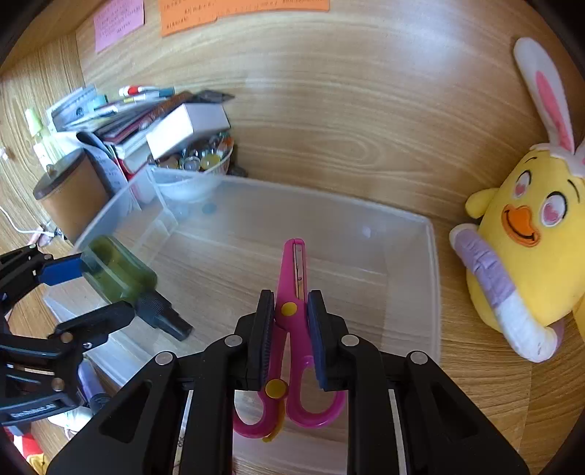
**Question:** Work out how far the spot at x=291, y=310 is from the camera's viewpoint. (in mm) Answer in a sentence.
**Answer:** From the viewpoint of this photo, the spot at x=291, y=310 is 114 mm away.

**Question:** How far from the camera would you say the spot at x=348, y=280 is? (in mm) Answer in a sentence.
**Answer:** In camera coordinates, the spot at x=348, y=280 has a depth of 192 mm.

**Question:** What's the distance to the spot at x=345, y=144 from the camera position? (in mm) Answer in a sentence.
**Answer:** Looking through the camera, the spot at x=345, y=144 is about 224 mm away.

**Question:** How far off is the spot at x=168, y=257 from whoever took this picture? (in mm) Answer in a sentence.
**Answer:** The camera is separated from the spot at x=168, y=257 by 210 mm.

